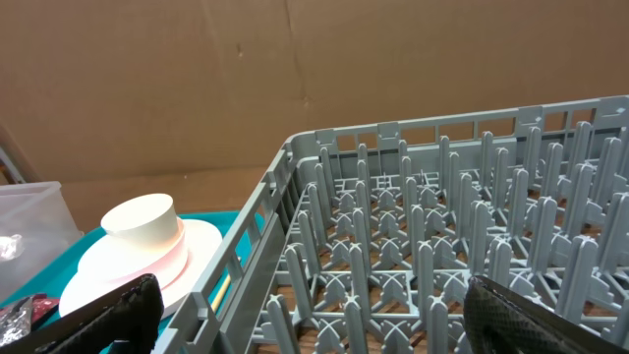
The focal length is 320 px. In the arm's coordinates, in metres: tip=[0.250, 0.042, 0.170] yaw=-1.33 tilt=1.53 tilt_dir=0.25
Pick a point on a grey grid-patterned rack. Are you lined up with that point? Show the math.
Grey grid-patterned rack: at (398, 216)
Where the gripper would land, going straight down: below the picture
Offset right in the picture ≈ 0.082 m
Offset up in the picture ≈ 0.279 m
Picture right, in the arm's axes = (cos(yaw), sin(yaw)) = (cos(-1.33), sin(-1.33)) = (0.238, -0.971)
Picture up, in the arm's axes = (-sin(yaw), cos(yaw)) = (0.971, 0.238)
Move = offset right · picture right + offset up · picture up = 0.082 · (0.238, -0.971) + 0.279 · (0.971, 0.238) = (0.290, -0.013) m
Goal = tip + move = (0.250, 0.042) + (0.290, -0.013) = (0.540, 0.029) m
Length of the move = √(0.290² + (-0.013)²) = 0.290 m
Lined up (within 0.02 m)? 0.290 ≥ 0.02, so no
